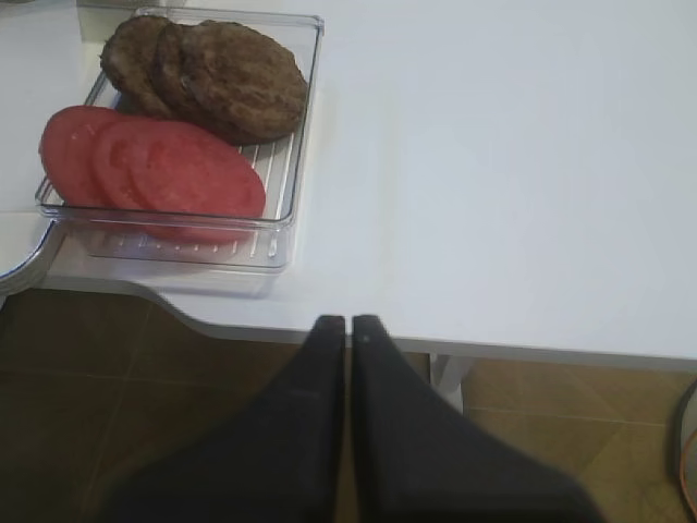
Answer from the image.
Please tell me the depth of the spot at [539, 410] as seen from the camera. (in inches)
42
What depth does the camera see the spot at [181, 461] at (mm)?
60
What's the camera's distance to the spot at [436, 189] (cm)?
36
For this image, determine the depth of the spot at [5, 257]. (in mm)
301
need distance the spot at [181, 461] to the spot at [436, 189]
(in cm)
32
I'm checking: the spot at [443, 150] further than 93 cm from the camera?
No
